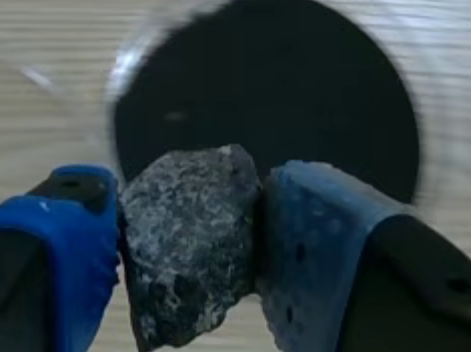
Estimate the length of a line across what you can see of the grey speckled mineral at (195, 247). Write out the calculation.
Actual span: about 2.3 cm
Edge pixels: (123, 255), (255, 242)
Apparent span = sqrt((255 - 123)^2 + (255 - 242)^2) = 133 px
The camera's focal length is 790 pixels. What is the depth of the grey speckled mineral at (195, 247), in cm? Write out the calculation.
Depth = focal length * actual span / apparent span = 790 * 2.3 / 133 = 13.7 cm
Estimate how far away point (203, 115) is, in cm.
21.2
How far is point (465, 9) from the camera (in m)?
0.229
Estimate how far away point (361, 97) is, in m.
0.216
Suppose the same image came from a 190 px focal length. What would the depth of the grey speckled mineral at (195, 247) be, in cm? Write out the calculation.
Depth = focal length * actual span / apparent span = 190 * 2.3 / 133 = 3.3 cm
